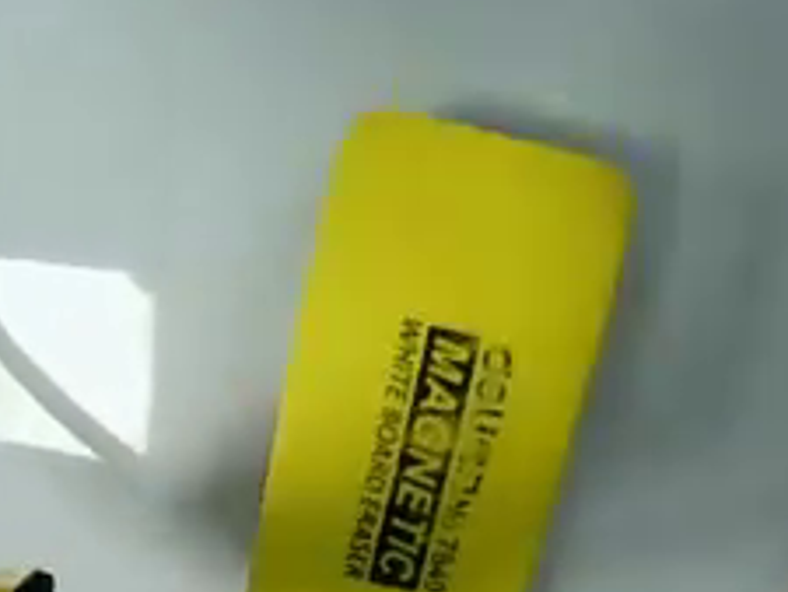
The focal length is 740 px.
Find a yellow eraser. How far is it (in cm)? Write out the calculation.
Location: (467, 243)
Opposite edges: (285, 393), (563, 462)
Size in the image = √((563 - 285)² + (462 - 393)²) = 286 px
True size ≈ 4.7 cm
Distance from the camera = focal length × true size / size in the image = 740 × 4.7 / 286 = 12.2 cm
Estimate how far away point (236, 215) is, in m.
0.141
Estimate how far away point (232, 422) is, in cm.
14.2
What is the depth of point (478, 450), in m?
0.117
